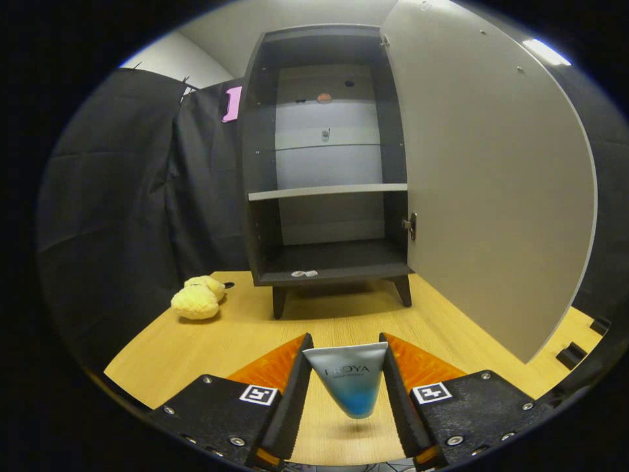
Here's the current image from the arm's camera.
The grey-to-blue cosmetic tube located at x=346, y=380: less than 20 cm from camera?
Yep
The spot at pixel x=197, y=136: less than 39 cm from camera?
Nope
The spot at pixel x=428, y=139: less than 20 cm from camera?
Nope
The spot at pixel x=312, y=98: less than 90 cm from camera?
Yep
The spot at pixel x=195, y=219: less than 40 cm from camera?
Nope
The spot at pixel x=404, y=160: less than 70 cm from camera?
Yep
